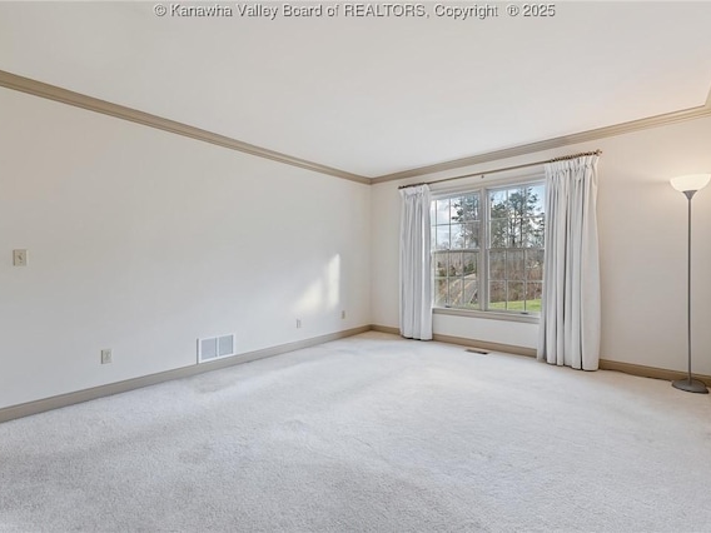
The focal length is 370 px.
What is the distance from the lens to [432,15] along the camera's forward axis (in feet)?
6.90

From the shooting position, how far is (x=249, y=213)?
4304 mm

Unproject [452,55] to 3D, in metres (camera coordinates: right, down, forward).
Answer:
(0.65, -1.41, 2.48)

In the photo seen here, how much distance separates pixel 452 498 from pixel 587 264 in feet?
10.3

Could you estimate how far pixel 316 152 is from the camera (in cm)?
459

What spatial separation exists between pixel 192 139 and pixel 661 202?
185 inches

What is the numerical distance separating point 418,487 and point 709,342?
3.29m

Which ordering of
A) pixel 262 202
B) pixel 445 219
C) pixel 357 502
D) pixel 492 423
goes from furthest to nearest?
1. pixel 445 219
2. pixel 262 202
3. pixel 492 423
4. pixel 357 502

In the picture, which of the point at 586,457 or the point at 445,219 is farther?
the point at 445,219

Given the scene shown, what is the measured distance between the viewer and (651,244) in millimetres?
3687

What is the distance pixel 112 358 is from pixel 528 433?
3.36 meters

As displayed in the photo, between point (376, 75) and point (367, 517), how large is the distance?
275 centimetres

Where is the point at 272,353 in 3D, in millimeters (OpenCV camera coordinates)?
(-1022, 1066, 4531)

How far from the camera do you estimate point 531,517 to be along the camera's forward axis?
1.67 meters

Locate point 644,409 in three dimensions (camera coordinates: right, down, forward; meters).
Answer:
(2.23, 1.11, 2.87)

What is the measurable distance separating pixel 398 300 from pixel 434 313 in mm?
595

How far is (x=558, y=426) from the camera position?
2.61 meters

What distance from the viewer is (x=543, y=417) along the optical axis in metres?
2.76

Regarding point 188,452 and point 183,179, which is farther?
point 183,179

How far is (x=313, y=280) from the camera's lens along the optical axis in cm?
512

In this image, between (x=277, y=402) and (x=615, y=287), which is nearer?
(x=277, y=402)

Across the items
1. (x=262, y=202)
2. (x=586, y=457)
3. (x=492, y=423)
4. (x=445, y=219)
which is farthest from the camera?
(x=445, y=219)

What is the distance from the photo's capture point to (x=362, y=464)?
6.91ft
